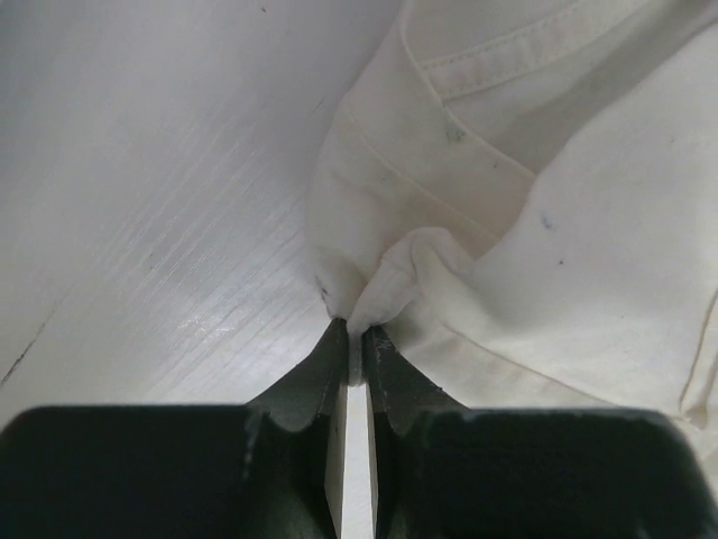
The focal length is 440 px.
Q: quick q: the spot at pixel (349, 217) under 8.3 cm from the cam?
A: No.
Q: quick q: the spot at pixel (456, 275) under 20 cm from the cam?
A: Yes.
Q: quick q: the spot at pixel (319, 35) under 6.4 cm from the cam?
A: No.
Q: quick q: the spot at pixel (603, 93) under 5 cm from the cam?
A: No.
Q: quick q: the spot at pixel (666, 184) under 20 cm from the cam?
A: Yes.
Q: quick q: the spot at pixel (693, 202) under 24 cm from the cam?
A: Yes.
